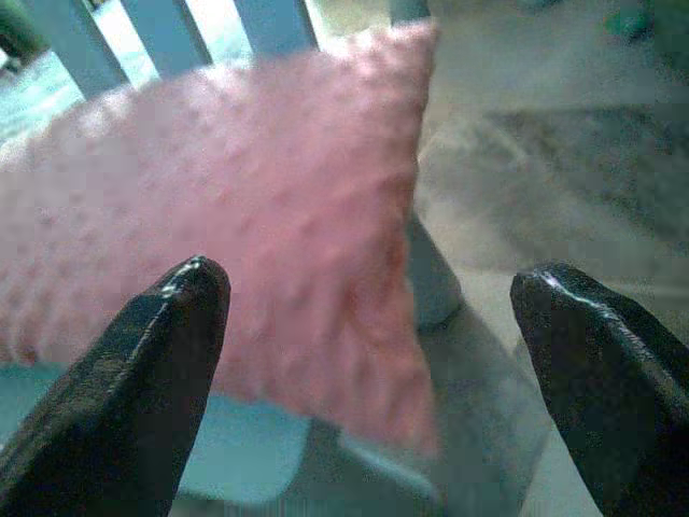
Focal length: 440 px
Q: Tell me whether point 624,153 is closer to the camera than point 188,266.
A: No.
Q: please estimate depth for point 392,397
Answer in a sentence.
A: The image puts point 392,397 at a depth of 0.181 m.
Q: Along the viewing direction, how far away is point 530,175? Answer in a sentence.
A: The image puts point 530,175 at a depth of 0.679 m.
Q: If you stretched a string from point 530,175 straight to point 188,266, how long would it be? Answer in a sentence.
A: Measured in 3D, the distance from point 530,175 to point 188,266 is 0.687 m.
Q: Distance of point 62,44 from the lens? Answer in a sentence.
A: Relative to the camera, point 62,44 sits at a depth of 0.375 m.
Q: Find the depth of point 269,295. Answer in a sentence.
A: The range from the camera to point 269,295 is 0.178 m.
Q: Estimate the distance between the camera and point 144,107. Answer in a sentence.
A: The distance from the camera to point 144,107 comes out to 0.291 m.
